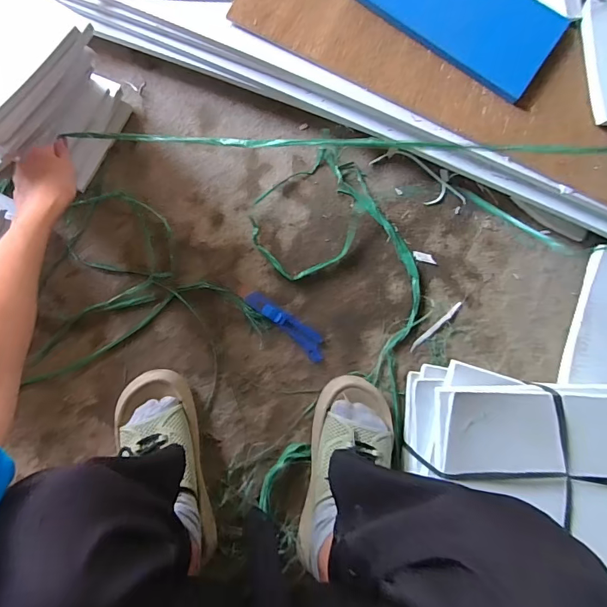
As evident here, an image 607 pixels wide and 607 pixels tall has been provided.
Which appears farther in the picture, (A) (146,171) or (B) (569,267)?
(B) (569,267)

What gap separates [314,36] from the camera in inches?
21.13

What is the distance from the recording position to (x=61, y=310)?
549 millimetres

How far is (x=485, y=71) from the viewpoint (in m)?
0.57

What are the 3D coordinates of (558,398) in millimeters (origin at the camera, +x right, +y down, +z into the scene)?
(301, 106, 561)

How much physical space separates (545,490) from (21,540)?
22.64 inches

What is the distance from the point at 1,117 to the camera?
34.7 cm

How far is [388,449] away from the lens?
569 millimetres

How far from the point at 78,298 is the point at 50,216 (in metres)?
0.23

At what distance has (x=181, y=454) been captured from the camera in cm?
44.5

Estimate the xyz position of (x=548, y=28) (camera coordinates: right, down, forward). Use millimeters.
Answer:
(345, -396, 574)

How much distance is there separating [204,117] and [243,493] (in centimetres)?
54.7

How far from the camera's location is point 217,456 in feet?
1.90

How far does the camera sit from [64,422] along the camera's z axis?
1.810 feet

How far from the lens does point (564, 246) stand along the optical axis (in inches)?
26.13

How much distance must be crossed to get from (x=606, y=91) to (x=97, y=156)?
72.4 centimetres

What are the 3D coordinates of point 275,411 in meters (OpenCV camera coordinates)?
(-0.045, 0.144, 0.599)

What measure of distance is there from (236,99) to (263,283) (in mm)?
301

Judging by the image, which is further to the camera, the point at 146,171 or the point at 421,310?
the point at 421,310

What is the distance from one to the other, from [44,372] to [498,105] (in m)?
0.73

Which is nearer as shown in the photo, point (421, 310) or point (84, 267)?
point (84, 267)
